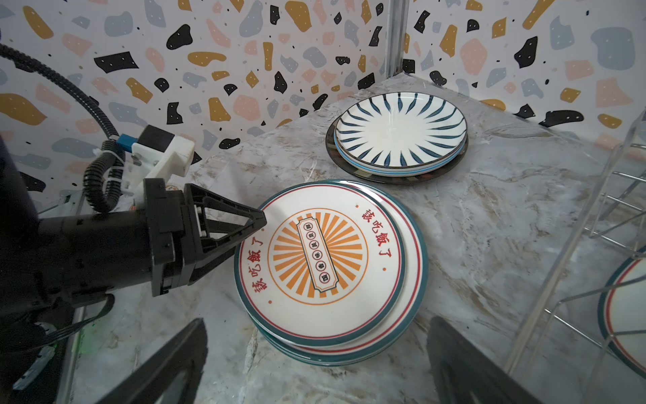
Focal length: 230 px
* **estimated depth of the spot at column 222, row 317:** 0.253 m
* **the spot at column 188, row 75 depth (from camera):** 0.435 m
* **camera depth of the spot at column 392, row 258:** 0.236 m
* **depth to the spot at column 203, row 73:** 0.445 m
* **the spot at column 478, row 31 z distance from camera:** 0.436 m
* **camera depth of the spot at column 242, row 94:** 0.500 m
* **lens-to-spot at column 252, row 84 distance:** 0.498 m
